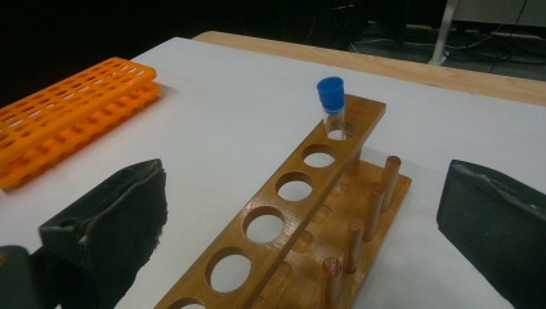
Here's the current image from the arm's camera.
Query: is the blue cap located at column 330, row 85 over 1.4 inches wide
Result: No
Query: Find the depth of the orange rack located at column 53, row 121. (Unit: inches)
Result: 13.6 inches
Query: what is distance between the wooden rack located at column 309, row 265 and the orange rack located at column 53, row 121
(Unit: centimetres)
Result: 35.3 centimetres
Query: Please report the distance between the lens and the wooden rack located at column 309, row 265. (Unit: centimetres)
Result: 20.3 centimetres
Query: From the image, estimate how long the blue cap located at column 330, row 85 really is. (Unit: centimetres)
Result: 2.1 centimetres
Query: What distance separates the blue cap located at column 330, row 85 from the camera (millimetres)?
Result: 169 millimetres
